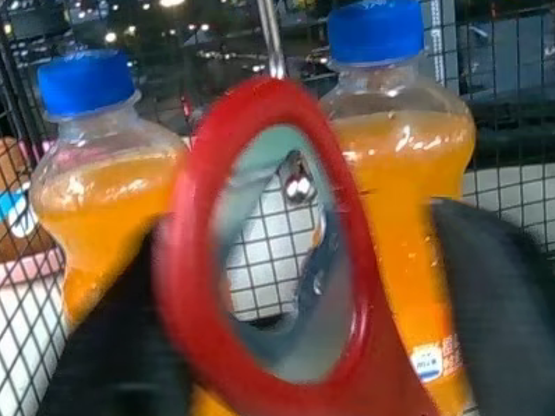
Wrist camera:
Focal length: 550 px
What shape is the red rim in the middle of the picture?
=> It is a rounded oval loop.
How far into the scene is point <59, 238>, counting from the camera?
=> That's 7.5 inches.
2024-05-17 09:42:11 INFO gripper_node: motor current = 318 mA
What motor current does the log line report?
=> 318 mA
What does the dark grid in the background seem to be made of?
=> Metal wire
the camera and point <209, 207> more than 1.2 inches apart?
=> Yep.
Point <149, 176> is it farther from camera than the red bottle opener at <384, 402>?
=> Yep.
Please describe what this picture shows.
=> A red-rimmed object with an oval opening is held up close to the camera between dark gripper fingers, with two blue-capped bottles of orange liquid and a wire grid behind it.
